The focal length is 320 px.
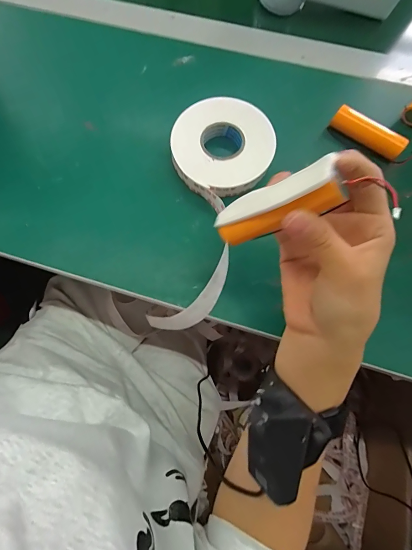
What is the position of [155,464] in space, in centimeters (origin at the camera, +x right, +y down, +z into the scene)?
(-5.3, 19.1, 32.5)

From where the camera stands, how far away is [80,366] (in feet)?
1.271

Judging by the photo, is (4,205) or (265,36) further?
(4,205)

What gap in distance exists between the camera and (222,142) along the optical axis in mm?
330

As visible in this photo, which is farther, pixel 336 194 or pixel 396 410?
pixel 396 410

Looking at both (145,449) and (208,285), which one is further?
(145,449)

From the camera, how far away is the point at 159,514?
27.1 centimetres

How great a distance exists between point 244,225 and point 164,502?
9.93 inches

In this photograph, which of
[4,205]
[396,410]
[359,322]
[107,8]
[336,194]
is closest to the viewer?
[336,194]

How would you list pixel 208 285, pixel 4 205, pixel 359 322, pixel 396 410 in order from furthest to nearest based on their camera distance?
pixel 396 410 → pixel 4 205 → pixel 208 285 → pixel 359 322

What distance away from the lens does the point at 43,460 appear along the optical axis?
207 millimetres

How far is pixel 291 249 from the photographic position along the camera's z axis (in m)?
0.227

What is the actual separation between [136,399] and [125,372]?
0.036 metres

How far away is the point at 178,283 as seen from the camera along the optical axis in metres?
0.304

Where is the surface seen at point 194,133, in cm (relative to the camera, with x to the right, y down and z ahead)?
(-1.3, -13.9, 30.4)

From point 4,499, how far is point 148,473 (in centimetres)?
15.1

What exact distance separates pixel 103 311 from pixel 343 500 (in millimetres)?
655

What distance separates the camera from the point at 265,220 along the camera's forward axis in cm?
18.7

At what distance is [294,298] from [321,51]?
0.332 metres

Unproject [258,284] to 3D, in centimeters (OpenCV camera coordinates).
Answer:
(4.5, 0.7, 29.3)

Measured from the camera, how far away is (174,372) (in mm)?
461

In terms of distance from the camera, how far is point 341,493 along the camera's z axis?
0.674 meters

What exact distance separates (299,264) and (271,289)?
6.8cm
